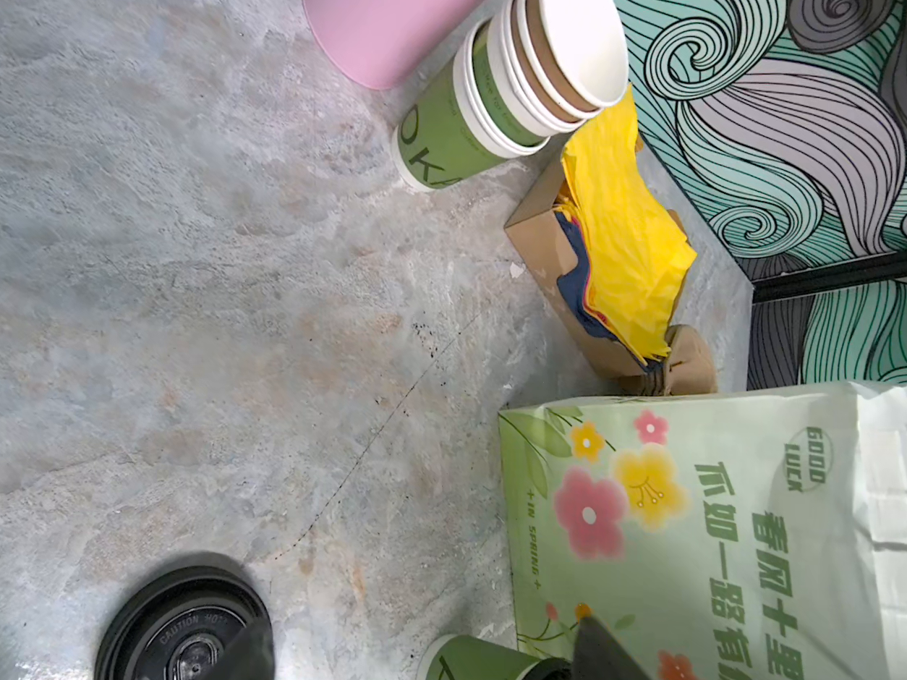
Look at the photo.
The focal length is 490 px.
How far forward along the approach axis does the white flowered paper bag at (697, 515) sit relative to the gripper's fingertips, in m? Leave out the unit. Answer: 0.173
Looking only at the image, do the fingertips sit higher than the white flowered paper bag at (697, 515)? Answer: no
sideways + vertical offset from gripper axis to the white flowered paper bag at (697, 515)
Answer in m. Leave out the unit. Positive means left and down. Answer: -0.175, 0.138
